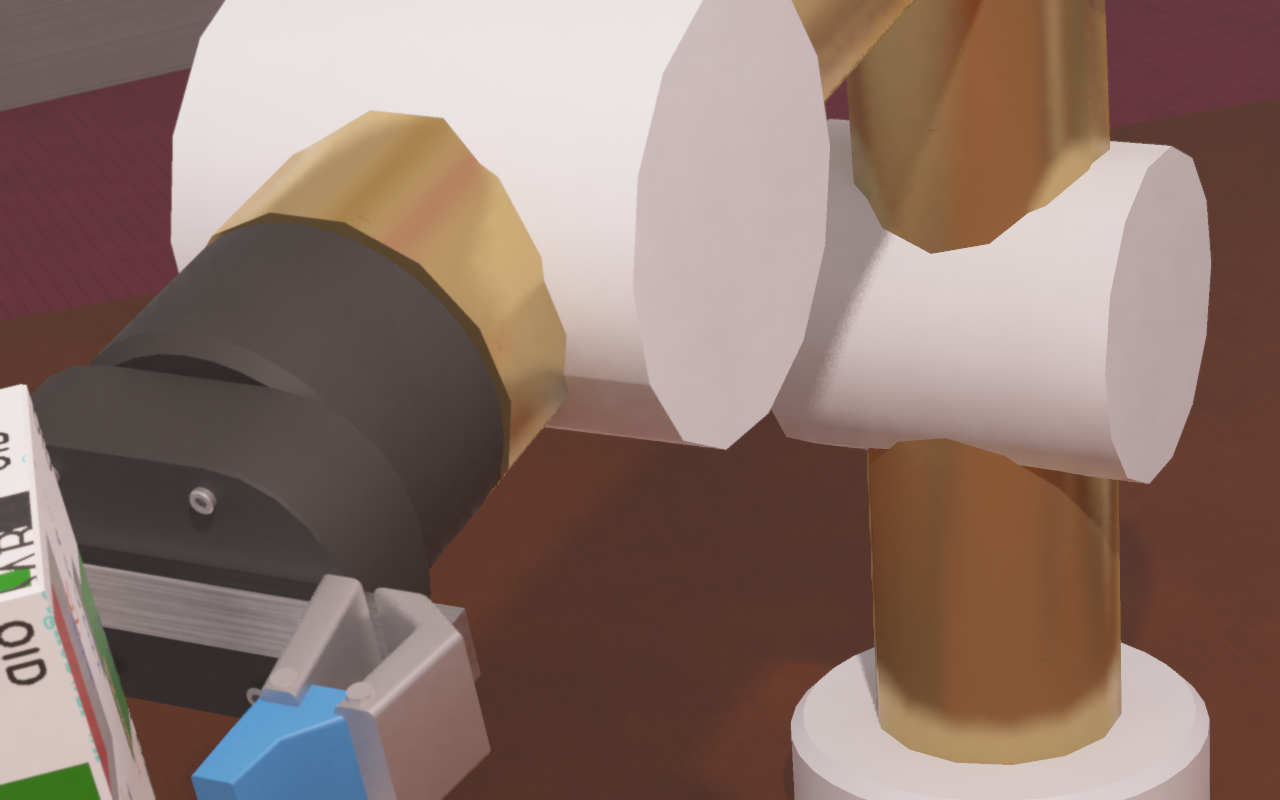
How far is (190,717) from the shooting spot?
1195 millimetres

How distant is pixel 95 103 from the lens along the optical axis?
4311mm

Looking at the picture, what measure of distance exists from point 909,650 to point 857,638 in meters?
0.17

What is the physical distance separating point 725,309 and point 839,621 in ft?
1.72

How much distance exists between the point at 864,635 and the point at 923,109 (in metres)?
0.29

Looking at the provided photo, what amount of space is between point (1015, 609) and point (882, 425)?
2.66 inches

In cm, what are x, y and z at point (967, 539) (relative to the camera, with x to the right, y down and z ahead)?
(9.5, 4.0, 102.8)

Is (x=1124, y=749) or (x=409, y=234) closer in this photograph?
(x=409, y=234)

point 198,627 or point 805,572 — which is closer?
point 198,627

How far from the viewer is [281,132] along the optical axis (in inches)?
28.08

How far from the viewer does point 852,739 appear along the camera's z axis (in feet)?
3.52

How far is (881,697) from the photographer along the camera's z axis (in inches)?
42.29

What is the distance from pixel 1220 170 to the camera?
167.3cm

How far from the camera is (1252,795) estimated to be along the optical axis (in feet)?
3.60

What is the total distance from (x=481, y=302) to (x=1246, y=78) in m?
3.54

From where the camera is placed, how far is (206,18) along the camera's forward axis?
4.43 m

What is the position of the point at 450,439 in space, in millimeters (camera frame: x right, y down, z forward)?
(-35, 7, 662)

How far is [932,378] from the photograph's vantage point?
1001 mm

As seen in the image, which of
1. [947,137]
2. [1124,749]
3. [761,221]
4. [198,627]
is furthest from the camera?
[1124,749]

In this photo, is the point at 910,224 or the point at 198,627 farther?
the point at 910,224

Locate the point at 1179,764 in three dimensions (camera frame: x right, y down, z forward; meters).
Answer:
(0.160, 0.108, 1.052)

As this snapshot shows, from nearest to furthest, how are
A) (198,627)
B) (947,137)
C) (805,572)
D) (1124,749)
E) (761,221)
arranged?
1. (198,627)
2. (761,221)
3. (947,137)
4. (1124,749)
5. (805,572)

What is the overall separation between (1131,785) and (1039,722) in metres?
0.03
